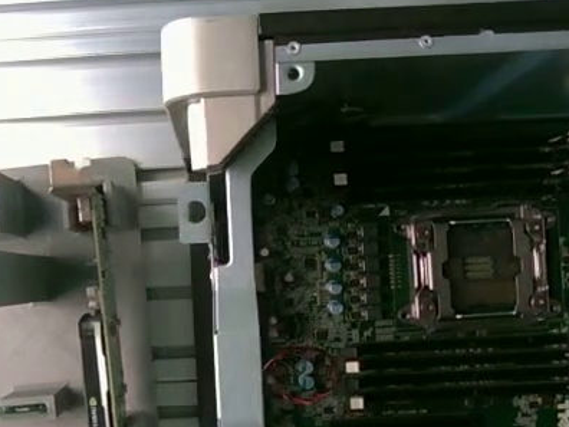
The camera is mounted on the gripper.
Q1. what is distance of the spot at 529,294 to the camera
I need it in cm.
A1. The spot at 529,294 sits about 36.9 cm away.

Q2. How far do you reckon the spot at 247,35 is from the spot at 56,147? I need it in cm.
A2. Straight line: 21.2 cm.

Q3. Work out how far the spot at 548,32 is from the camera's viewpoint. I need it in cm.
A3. It's roughly 23.4 cm from the lens.

